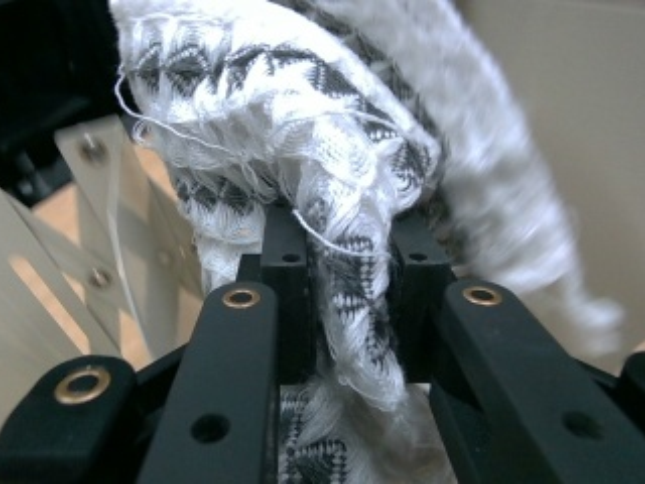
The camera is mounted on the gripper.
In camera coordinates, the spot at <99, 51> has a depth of 1535 mm.
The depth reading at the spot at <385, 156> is 90 mm.
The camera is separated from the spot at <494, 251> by 103 mm.
